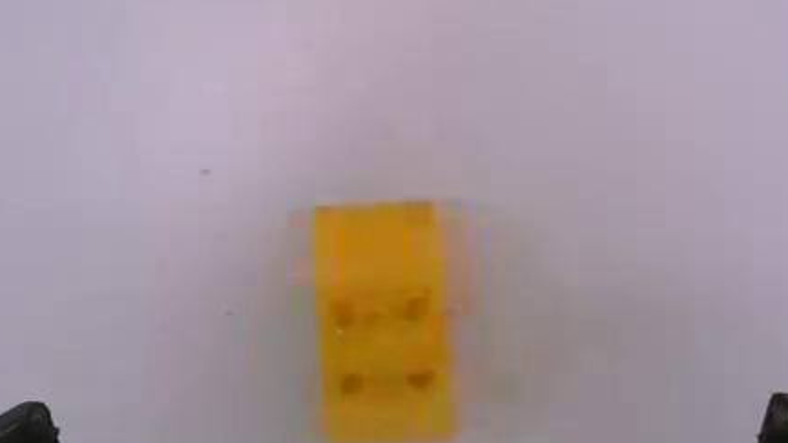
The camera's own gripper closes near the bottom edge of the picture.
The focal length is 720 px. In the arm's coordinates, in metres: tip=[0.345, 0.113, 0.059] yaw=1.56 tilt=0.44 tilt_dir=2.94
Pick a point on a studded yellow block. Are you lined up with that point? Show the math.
Studded yellow block: at (380, 278)
Going straight down, the gripper lands at: (383, 321)
Offset right in the image ~ 0.000 m
Offset up in the image ~ 0.010 m
Image right, in the arm's axes = (cos(yaw), sin(yaw)) = (cos(1.56), sin(1.56)) = (0.011, 1.000)
Image up, in the arm's axes = (-sin(yaw), cos(yaw)) = (-1.000, 0.011)
Move = offset right * image right + offset up * image up = 0.000 * (0.011, 1.000) + 0.010 * (-1.000, 0.011) = (-0.010, 0.000) m
New position = tip + move = (0.345, 0.113) + (-0.010, 0.000) = (0.335, 0.113) m
Distance to move = sqrt((-0.010)**2 + 0.000**2) = 0.010 m
Lined up (within 0.02 m)? 0.010 < 0.02, so yes
